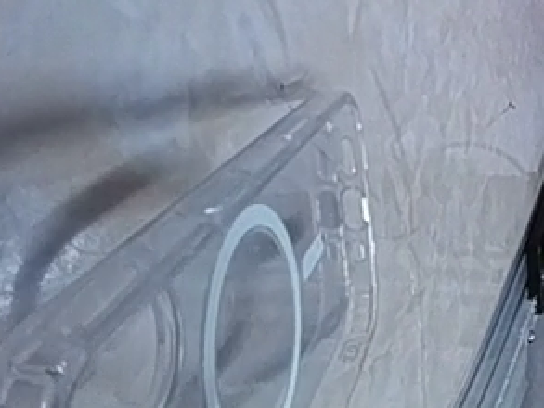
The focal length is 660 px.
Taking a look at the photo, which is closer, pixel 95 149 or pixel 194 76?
pixel 95 149

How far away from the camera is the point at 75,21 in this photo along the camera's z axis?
11.1cm

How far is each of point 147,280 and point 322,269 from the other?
0.074 m

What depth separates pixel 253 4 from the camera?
15.7 cm

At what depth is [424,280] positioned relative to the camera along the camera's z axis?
0.269 meters

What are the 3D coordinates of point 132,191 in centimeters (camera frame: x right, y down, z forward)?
(-2.7, -0.2, 12.7)

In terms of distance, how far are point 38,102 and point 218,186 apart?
0.053 m

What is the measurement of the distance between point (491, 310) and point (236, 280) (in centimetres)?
26.0

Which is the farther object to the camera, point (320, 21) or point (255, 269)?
point (320, 21)

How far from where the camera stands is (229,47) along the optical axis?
0.493 feet

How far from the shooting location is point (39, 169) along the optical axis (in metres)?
0.108

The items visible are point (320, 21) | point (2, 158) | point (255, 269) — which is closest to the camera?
point (2, 158)

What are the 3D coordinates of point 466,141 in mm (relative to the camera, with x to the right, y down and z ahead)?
(96, -29, 313)

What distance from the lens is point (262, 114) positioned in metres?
0.164

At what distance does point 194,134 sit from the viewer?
14.1cm

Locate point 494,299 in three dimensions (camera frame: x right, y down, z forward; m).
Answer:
(0.134, 0.059, 0.378)

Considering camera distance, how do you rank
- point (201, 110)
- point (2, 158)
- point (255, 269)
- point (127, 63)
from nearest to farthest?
point (2, 158) < point (127, 63) < point (201, 110) < point (255, 269)

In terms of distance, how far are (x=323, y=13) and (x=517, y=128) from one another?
0.267 m

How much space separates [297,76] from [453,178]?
0.479 ft

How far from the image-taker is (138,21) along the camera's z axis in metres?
0.125

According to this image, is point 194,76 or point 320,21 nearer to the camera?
point 194,76

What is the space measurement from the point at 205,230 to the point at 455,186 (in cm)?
18.2

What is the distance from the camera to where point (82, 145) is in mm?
115
